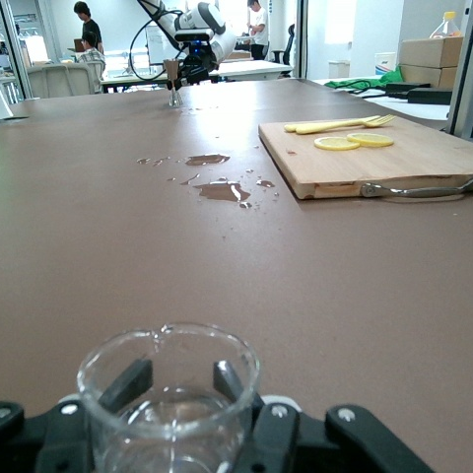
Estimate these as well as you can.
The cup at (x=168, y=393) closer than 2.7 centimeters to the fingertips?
yes
